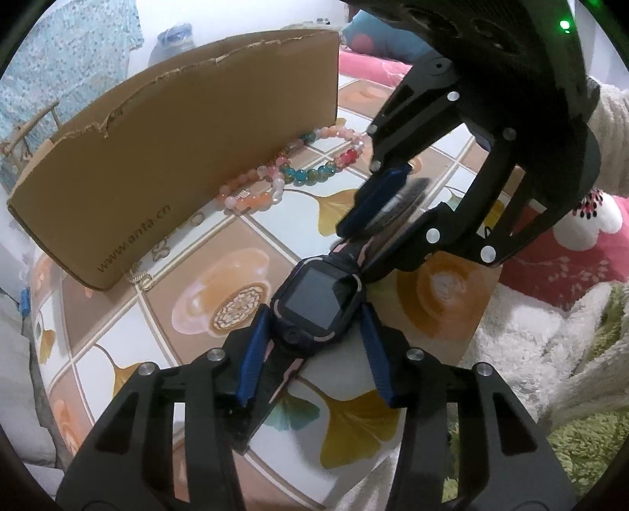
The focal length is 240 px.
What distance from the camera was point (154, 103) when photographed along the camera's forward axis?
105 mm

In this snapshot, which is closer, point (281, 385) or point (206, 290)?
point (281, 385)

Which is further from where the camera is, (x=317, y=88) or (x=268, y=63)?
(x=317, y=88)

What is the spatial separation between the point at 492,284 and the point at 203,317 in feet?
0.64

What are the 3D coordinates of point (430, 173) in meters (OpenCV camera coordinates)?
(0.109, -0.073, 0.204)

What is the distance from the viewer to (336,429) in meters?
0.10

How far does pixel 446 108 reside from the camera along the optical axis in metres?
0.08

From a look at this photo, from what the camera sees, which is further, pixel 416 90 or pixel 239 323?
pixel 239 323

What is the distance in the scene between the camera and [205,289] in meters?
0.14

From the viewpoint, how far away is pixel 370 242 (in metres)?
0.12

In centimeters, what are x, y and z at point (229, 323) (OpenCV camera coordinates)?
(-5.1, 4.3, 13.0)

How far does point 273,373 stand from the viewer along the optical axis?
111 millimetres

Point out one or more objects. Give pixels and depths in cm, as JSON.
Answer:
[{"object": "dark blue smartwatch", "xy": [319, 303], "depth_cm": 12.0}, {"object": "cardboard box", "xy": [177, 157], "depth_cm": 14.5}]

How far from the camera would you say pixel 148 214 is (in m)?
0.15

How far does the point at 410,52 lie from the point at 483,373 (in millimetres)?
569

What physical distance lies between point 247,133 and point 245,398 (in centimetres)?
19.0

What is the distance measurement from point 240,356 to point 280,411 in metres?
0.05

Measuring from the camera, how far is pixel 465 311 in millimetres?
128
